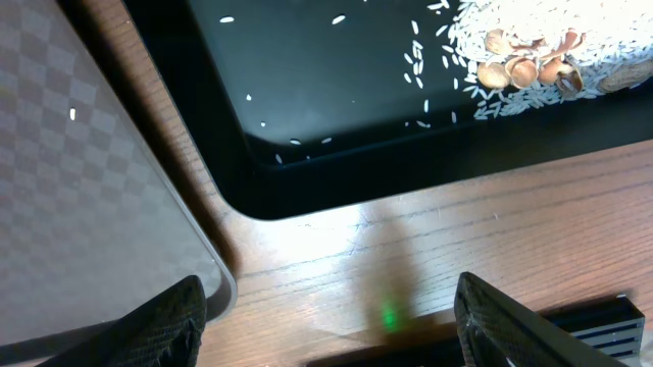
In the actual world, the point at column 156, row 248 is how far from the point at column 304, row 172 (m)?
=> 0.130 m
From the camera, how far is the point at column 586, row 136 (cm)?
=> 16.5 cm
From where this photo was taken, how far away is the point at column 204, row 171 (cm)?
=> 21.2 cm
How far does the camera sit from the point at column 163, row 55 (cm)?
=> 13.9 cm
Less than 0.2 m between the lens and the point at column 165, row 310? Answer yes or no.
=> Yes
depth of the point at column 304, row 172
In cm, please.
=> 20.0 cm
